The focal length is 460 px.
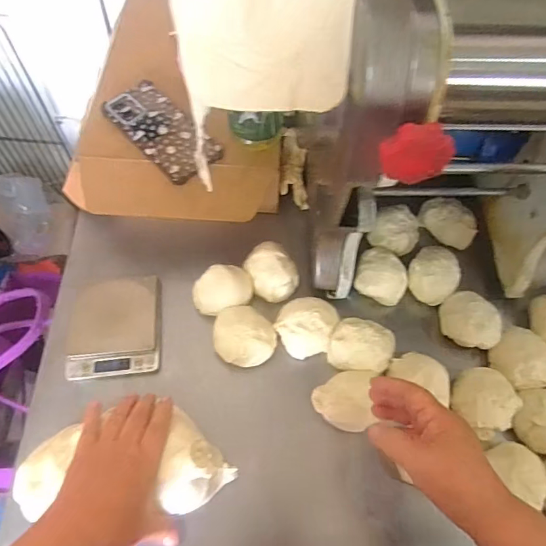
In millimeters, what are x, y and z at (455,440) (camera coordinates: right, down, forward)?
(144, 132, 361)

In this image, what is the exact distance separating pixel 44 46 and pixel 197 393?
809 mm

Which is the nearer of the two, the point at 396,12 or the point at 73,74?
the point at 396,12

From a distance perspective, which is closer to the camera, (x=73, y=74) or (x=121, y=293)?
(x=121, y=293)

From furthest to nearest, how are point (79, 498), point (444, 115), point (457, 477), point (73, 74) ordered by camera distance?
point (73, 74) > point (444, 115) > point (79, 498) > point (457, 477)

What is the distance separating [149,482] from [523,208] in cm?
49.5

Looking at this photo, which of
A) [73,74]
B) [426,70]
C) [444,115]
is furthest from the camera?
[73,74]

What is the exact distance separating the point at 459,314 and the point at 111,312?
0.417 m

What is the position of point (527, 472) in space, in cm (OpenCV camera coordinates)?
(25.7, 20.1, 46.1)

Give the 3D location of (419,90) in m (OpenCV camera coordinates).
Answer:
(0.093, -0.115, 0.288)

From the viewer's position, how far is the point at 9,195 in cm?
85.3

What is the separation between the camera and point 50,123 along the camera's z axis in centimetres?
100.3

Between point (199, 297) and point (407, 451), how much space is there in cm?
30.3

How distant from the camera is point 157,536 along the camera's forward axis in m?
0.424

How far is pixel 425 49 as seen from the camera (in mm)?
278

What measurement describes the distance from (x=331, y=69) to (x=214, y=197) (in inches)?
10.16

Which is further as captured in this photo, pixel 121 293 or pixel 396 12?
pixel 121 293

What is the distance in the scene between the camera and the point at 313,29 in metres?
0.322

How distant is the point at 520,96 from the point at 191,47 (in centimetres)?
29.8

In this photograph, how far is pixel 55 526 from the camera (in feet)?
1.175

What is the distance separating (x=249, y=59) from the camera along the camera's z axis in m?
0.337

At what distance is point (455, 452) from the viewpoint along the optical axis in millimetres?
352

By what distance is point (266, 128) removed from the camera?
22.12 inches
